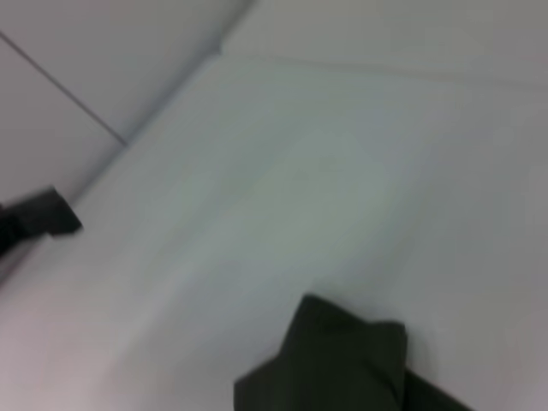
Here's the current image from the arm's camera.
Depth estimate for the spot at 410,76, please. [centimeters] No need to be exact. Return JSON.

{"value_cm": 53}

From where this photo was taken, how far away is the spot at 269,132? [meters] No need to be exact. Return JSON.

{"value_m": 0.61}

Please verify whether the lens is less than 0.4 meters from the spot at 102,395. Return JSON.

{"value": false}

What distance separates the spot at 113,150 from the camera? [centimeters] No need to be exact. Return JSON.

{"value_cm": 81}

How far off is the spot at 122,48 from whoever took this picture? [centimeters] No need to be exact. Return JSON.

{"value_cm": 79}

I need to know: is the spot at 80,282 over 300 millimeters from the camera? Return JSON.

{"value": true}

